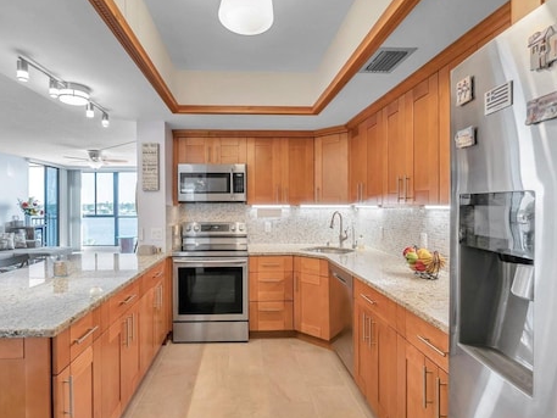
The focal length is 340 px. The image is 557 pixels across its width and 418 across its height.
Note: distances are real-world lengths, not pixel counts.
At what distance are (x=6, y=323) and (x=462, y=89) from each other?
192 cm

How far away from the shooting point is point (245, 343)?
3.45 meters

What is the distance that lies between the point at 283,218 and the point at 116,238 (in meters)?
7.40

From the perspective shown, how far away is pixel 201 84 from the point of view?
3.25 meters

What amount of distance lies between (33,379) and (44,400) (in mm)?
96

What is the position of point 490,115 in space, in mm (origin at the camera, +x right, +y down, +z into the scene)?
(594, -266, 1005)

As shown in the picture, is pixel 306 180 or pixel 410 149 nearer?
pixel 410 149

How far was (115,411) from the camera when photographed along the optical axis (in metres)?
1.97

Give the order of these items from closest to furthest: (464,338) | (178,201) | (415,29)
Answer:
(464,338) < (415,29) < (178,201)

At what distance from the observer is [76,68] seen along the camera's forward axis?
215 centimetres

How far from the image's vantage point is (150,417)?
7.24 feet

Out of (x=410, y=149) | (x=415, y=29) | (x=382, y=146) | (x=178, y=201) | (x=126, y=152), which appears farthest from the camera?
(x=126, y=152)

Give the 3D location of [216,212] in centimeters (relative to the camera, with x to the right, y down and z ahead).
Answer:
(-78, 4, 412)

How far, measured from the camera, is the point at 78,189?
9347mm

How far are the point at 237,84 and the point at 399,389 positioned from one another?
2.84 m

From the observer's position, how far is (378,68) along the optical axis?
7.59ft

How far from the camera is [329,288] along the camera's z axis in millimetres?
3239

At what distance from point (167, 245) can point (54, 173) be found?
24.6 feet

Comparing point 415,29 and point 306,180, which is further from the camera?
point 306,180

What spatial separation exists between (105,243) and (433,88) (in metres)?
9.86

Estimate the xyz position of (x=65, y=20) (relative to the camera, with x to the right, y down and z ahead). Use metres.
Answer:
(-1.07, -0.94, 1.58)

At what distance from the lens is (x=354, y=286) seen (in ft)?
8.47

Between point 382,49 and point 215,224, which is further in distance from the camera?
point 215,224
